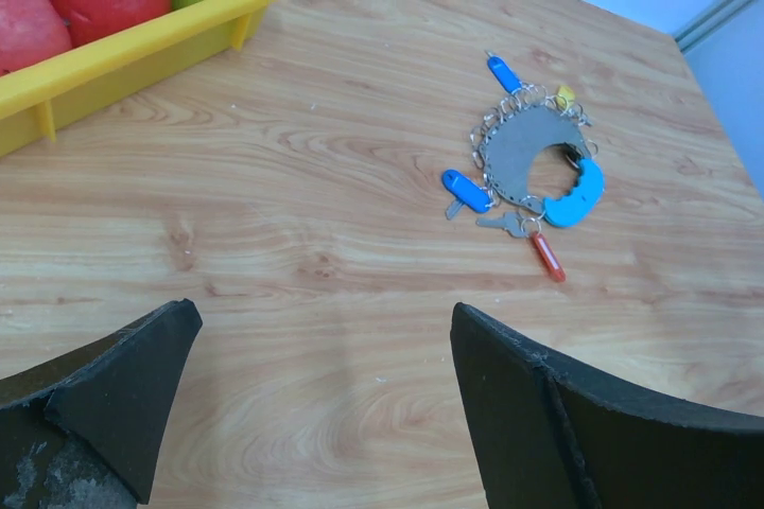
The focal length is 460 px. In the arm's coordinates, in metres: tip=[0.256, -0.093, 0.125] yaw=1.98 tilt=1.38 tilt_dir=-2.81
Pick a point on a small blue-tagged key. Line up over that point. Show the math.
Small blue-tagged key: pixel (506, 76)
Spot straight below the gripper: (235, 384)
Gap right in the picture ≈ 0.254 m
Gap up in the picture ≈ 0.337 m
Picture right, in the arm's axes = (cos(yaw), sin(yaw)) = (cos(1.98), sin(1.98)) = (-0.398, 0.917)
Picture up, in the arm's axes = (-sin(yaw), cos(yaw)) = (-0.917, -0.398)
Move = gap right * picture right + gap up * picture up = 0.254 * (-0.398, 0.917) + 0.337 * (-0.917, -0.398) = (-0.410, 0.099) m
New position = tip + move = (0.256, -0.093) + (-0.410, 0.099) = (-0.154, 0.006) m
Distance to move = sqrt((-0.410)^2 + 0.099^2) = 0.422 m
Lined up before moving (within 0.02 m)? 0.422 >= 0.02, so no
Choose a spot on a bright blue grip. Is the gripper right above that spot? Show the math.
Bright blue grip: pixel (568, 209)
Spot straight below the gripper: (235, 384)
Gap right in the picture ≈ 0.291 m
Gap up in the picture ≈ 0.181 m
Picture right, in the arm's axes = (cos(yaw), sin(yaw)) = (cos(1.98), sin(1.98)) = (-0.398, 0.917)
Picture up, in the arm's axes = (-sin(yaw), cos(yaw)) = (-0.917, -0.398)
Move = gap right * picture right + gap up * picture up = 0.291 * (-0.398, 0.917) + 0.181 * (-0.917, -0.398) = (-0.282, 0.195) m
New position = tip + move = (0.256, -0.093) + (-0.282, 0.195) = (-0.026, 0.102) m
Distance to move = sqrt((-0.282)^2 + 0.195^2) = 0.343 m
Lined up (within 0.02 m)? 0.343 >= 0.02, so no
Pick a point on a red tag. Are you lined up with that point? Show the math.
Red tag: pixel (540, 243)
Spot straight below the gripper: (235, 384)
Gap right in the picture ≈ 0.249 m
Gap up in the picture ≈ 0.137 m
Picture right, in the arm's axes = (cos(yaw), sin(yaw)) = (cos(1.98), sin(1.98)) = (-0.398, 0.917)
Picture up, in the arm's axes = (-sin(yaw), cos(yaw)) = (-0.917, -0.398)
Move = gap right * picture right + gap up * picture up = 0.249 * (-0.398, 0.917) + 0.137 * (-0.917, -0.398) = (-0.225, 0.174) m
New position = tip + move = (0.256, -0.093) + (-0.225, 0.174) = (0.031, 0.081) m
Distance to move = sqrt((-0.225)^2 + 0.174^2) = 0.284 m
Lined up (within 0.02 m)? 0.284 >= 0.02, so no
